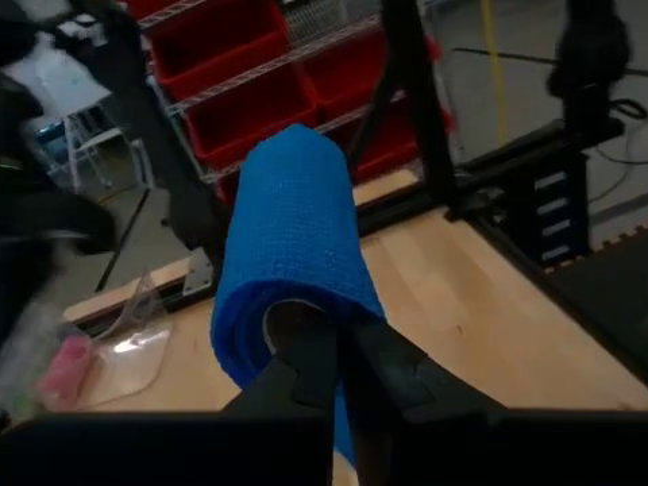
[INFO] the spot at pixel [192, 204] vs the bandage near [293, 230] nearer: the bandage near [293, 230]
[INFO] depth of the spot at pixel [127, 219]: 379.4 centimetres
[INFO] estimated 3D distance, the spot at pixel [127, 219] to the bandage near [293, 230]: 408.0 centimetres
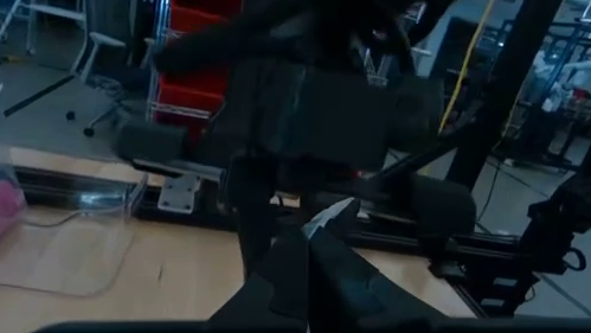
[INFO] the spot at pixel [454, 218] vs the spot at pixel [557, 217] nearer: the spot at pixel [454, 218]
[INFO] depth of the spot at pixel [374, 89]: 15.0 centimetres
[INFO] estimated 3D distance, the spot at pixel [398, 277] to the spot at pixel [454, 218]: 39.1 centimetres
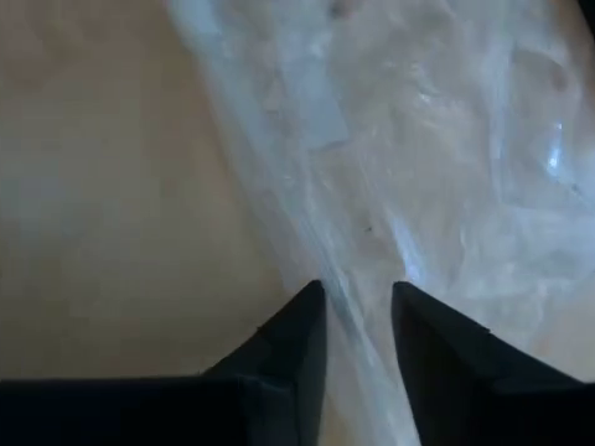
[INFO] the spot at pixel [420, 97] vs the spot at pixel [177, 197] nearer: the spot at pixel [177, 197]
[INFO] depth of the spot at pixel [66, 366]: 8.2 centimetres
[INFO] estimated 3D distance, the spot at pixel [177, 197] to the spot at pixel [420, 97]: 11.2 centimetres
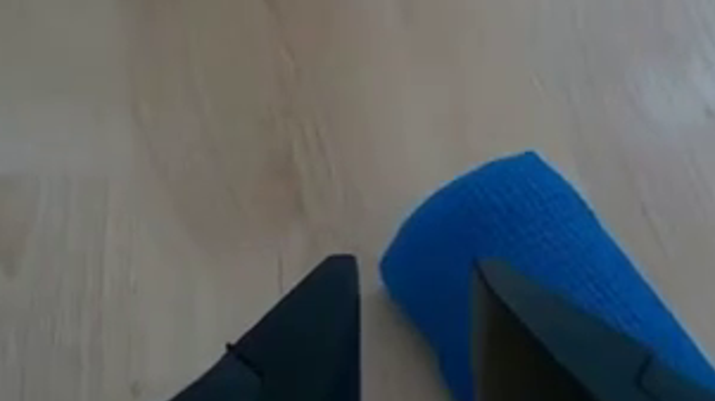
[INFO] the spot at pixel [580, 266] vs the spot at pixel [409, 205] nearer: the spot at pixel [580, 266]
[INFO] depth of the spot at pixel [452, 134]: 23.0 centimetres
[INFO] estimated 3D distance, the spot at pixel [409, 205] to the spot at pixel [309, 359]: 14.2 centimetres
